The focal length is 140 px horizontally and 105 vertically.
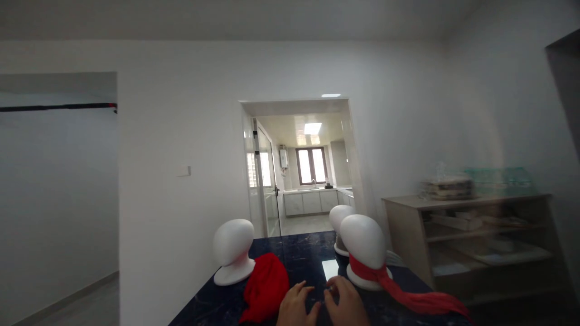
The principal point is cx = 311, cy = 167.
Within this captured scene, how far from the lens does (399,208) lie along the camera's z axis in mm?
941

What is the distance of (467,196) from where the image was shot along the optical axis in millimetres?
867

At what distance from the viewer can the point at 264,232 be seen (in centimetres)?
128.9

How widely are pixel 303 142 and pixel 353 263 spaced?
3821 millimetres

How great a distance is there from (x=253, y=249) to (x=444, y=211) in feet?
4.599

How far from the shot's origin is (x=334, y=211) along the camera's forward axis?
2.529ft

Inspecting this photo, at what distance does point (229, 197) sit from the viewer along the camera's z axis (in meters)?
0.976

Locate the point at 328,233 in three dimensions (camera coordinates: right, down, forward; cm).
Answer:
(11.9, 61.1, 99.2)

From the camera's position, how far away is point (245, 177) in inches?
39.63

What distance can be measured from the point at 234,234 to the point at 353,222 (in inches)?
20.25

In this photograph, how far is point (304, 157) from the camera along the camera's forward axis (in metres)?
4.654

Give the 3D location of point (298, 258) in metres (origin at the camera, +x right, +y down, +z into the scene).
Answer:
(-0.064, 0.602, 0.709)

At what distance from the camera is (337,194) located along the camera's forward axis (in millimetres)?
3944

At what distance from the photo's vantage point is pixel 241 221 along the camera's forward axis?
67.9 cm

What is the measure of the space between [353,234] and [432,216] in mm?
889

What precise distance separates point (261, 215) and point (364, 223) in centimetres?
99.9

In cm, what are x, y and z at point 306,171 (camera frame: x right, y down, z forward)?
(-17.6, 18.2, 493.2)
